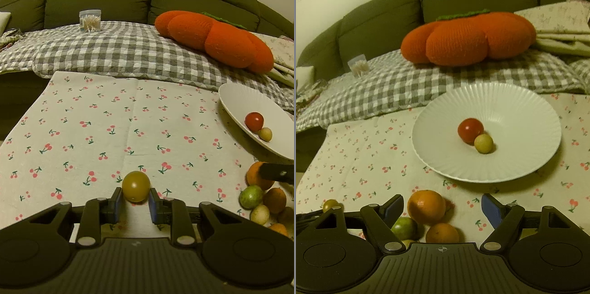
The camera sees the point at 196,75 at a depth of thirty-three centimetres.
In camera coordinates, the orange pumpkin cushion near 217,40 has a depth of twenty-nine centimetres.
The segment joining the olive-yellow round fruit near 135,186 and the orange pumpkin cushion near 217,40 has a length of thirty-five centimetres.
The point at 108,20 lies at roughly sixty-three centimetres from the camera.
The distance separating the checked blanket near 115,52 and the point at 177,107 is roughly eighteen centimetres.
Of the two, the olive-yellow round fruit near 135,186 and the checked blanket near 115,52, the farther is the checked blanket.
Looking through the camera, the point at 177,107 is about twenty-eight centimetres away.
